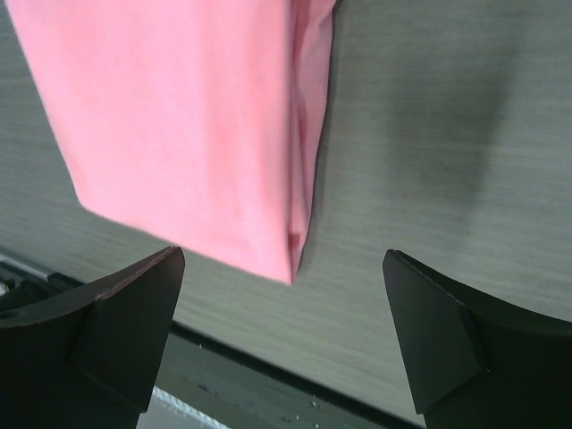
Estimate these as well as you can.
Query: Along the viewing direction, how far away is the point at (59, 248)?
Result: Somewhere near 40.8cm.
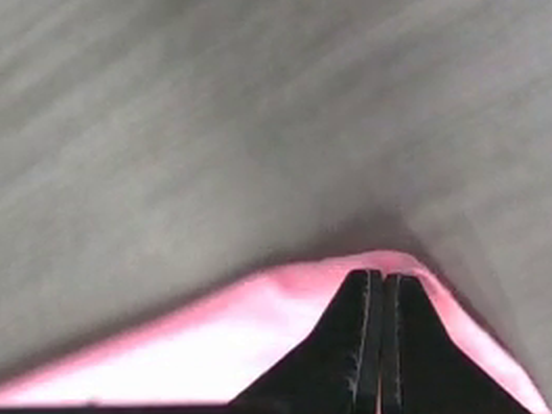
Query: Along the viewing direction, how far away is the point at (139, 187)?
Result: Somewhere near 16.5cm.
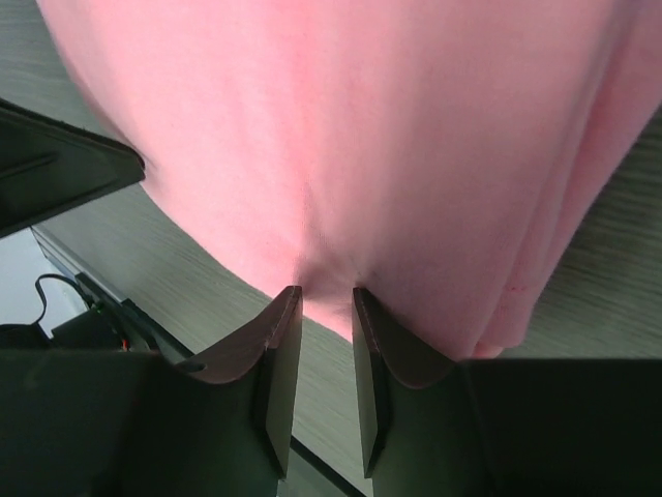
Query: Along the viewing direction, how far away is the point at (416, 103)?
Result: Somewhere near 9.4cm.
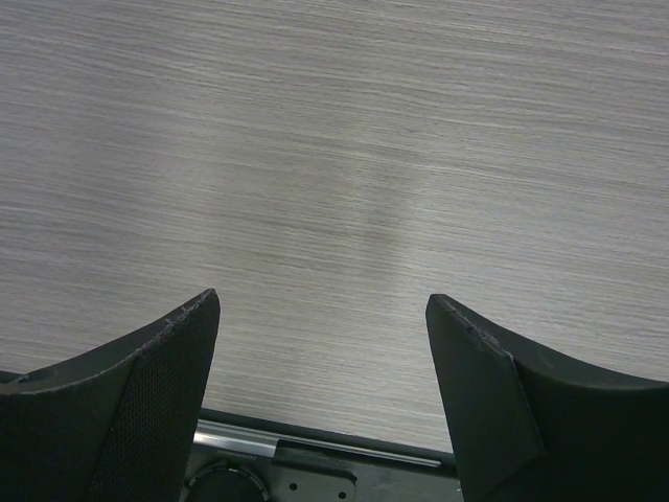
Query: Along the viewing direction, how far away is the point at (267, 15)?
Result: Somewhere near 30.7cm.
